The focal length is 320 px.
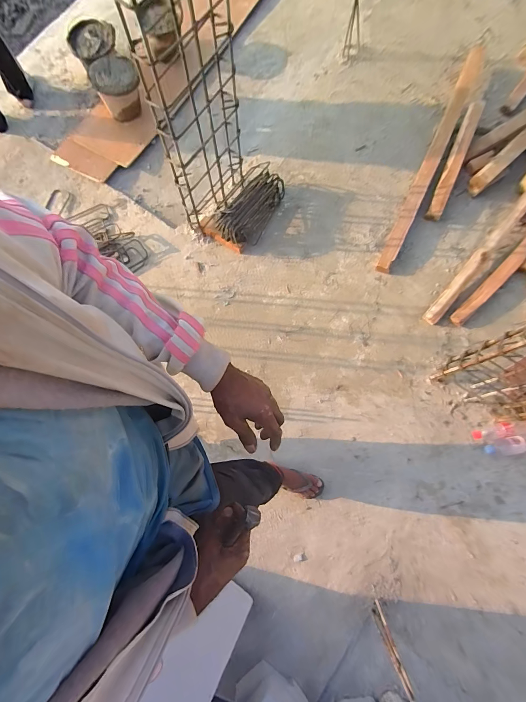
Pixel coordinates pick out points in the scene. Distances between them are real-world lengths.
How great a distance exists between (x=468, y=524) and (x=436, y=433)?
0.386 metres

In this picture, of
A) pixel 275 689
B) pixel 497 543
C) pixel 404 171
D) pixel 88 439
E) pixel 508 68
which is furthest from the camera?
pixel 508 68

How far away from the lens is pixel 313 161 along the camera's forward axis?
1.787 m

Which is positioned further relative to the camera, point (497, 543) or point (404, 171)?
point (404, 171)

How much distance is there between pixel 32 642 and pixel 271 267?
152.7 centimetres

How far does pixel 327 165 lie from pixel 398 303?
0.846 m

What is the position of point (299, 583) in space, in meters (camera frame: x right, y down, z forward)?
(0.145, 0.924, 1.141)

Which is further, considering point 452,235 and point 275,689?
point 452,235

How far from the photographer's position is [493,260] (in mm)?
1595

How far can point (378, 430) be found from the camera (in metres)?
1.321

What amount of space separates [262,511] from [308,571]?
283 mm

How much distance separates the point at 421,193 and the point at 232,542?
1.775 m

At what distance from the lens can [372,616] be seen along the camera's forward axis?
3.498 ft

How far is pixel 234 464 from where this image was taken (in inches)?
39.56

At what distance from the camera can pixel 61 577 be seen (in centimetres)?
17.6

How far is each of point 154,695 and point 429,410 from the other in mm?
1342

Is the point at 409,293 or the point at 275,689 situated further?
the point at 409,293

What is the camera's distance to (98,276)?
359 millimetres

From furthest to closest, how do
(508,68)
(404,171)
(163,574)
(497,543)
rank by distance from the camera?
(508,68) → (404,171) → (497,543) → (163,574)

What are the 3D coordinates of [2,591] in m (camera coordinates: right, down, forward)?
(-0.120, 0.112, 0.133)

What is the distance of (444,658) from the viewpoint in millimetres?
1055

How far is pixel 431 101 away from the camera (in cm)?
192.3

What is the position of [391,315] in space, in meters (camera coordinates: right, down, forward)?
(0.595, -0.144, 1.499)
